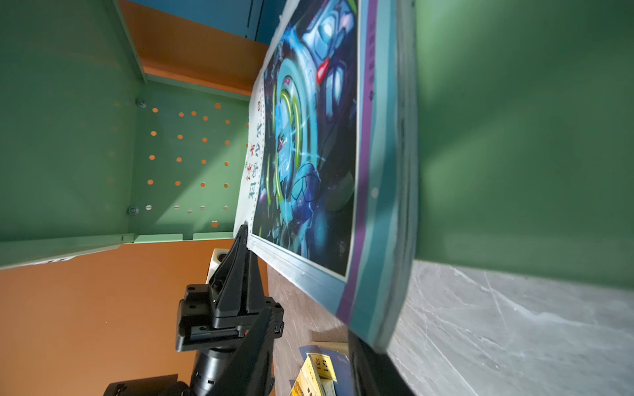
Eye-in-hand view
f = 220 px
How far does the point at (376,358) sit from the point at (156,288)? Answer in cm. A rough figure will do. Use a full sentence. The point at (156,288) and the point at (376,358) are 79 centimetres apart.
How far does the teal sci-fi book near (309,154) sit from the point at (395,310)? Answer in cm. A rough figure will do. Use a full sentence. The point at (395,310) and the teal sci-fi book near (309,154) are 8 centimetres apart.
How far does the point at (63,267) sit from the point at (533,371)? Answer in cm. A rough figure will do. Use a full sentence. The point at (533,371) and the point at (63,267) are 92 centimetres apart.
How far does the point at (244,358) sit from the point at (336,120)? Answer in cm. A rough figure will do. Use a full sentence. The point at (336,120) and the point at (244,358) are 9 centimetres apart.
Depth to the teal sci-fi book near (309,154), please. Answer in cm. A rough figure will do. Use a full sentence. The estimated depth of the teal sci-fi book near (309,154) from the camera is 13 centimetres.
closer one? the point at (156,288) / the point at (336,120)
Use a full sentence. Between the point at (156,288) and the point at (336,120), the one more in the foreground is the point at (336,120).
Looking at this photo, what's the depth of the point at (533,371)? Answer in cm. A rough figure will do. Use a full sentence. The distance from the camera to the point at (533,371) is 14 centimetres.
distance from camera to the point at (376,358)? Answer in cm. A rough figure will do. Use a full sentence. The camera sees the point at (376,358) at a depth of 7 centimetres.
